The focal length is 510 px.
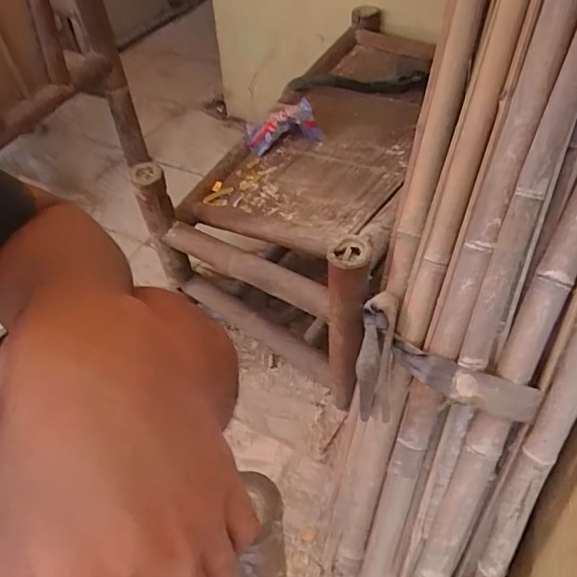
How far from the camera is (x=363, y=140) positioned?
953mm

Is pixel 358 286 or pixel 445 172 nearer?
pixel 445 172

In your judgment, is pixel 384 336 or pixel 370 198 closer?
pixel 384 336

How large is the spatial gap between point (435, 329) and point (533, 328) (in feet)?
0.363

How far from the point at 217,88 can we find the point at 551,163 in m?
1.766

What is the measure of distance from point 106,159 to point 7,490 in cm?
172.6

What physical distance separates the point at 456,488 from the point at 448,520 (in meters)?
0.047

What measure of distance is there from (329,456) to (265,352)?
26.3 cm

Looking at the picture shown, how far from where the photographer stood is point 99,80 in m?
1.447

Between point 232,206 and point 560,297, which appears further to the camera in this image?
point 232,206

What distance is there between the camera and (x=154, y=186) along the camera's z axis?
0.897 metres

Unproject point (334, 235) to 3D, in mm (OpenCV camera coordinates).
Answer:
(72, -83, 804)

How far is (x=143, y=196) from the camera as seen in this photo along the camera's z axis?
0.858 metres

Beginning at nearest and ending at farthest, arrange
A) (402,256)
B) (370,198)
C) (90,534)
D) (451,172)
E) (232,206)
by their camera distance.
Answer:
(90,534)
(451,172)
(402,256)
(370,198)
(232,206)

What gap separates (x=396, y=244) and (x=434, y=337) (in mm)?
149

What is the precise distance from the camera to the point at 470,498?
0.655m

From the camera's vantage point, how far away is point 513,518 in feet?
2.055

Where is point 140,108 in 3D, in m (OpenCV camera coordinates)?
(-0.533, -0.652, 1.856)

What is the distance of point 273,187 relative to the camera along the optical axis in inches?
37.57

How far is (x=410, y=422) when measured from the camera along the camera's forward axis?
671 millimetres

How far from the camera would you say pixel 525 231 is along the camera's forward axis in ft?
1.855

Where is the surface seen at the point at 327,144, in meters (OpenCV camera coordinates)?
(0.075, -0.281, 0.995)

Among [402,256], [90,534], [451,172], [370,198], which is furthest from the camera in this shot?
[370,198]
